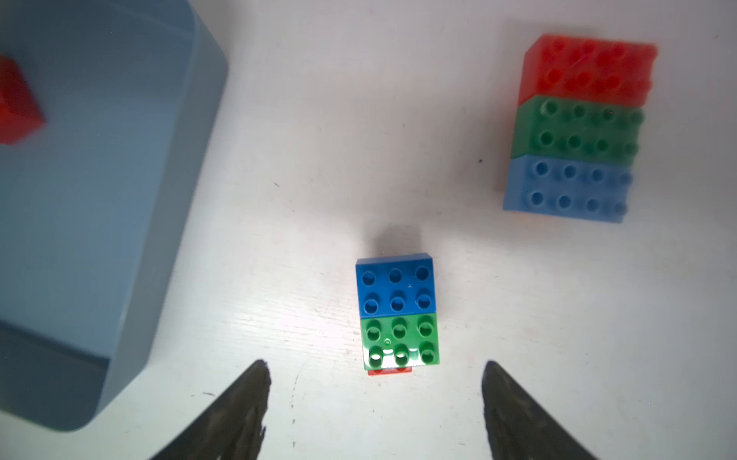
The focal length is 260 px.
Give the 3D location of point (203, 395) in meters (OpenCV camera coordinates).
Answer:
(-0.131, 0.123, 0.203)

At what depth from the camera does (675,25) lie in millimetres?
181

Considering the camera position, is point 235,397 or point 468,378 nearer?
point 235,397

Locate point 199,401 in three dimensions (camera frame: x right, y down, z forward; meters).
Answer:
(-0.135, 0.128, 0.204)

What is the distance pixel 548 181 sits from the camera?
0.151 metres

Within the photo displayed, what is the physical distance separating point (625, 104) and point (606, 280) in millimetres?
118

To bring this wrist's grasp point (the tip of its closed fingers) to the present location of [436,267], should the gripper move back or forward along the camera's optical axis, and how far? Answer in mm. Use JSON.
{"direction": "forward", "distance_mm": 100}

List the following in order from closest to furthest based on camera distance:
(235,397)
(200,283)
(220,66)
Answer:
1. (235,397)
2. (220,66)
3. (200,283)

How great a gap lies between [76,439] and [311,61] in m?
0.331

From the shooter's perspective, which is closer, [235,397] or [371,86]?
[235,397]

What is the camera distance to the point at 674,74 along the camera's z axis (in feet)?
0.601

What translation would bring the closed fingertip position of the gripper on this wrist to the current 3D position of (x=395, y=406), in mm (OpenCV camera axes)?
(19, 81, 109)

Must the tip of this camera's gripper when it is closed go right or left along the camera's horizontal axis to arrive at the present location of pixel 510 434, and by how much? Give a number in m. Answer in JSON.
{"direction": "right", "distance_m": 0.043}

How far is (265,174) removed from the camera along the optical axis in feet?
0.618

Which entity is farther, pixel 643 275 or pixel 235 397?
pixel 643 275

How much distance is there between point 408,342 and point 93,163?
0.829 feet

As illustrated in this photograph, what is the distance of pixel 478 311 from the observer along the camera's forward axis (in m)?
0.198

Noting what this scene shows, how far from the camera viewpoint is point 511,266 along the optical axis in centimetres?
19.5

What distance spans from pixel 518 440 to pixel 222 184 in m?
0.209

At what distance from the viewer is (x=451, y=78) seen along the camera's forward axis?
18.3 centimetres

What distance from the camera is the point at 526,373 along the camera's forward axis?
202 mm

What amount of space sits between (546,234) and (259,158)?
0.218m

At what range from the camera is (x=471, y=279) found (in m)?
0.196

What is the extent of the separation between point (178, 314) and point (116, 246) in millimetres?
65

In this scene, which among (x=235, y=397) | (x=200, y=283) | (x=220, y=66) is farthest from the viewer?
(x=200, y=283)

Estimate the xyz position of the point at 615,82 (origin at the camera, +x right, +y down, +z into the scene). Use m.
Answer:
(0.139, -0.077, 0.146)

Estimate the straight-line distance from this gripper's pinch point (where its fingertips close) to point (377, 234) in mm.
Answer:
108
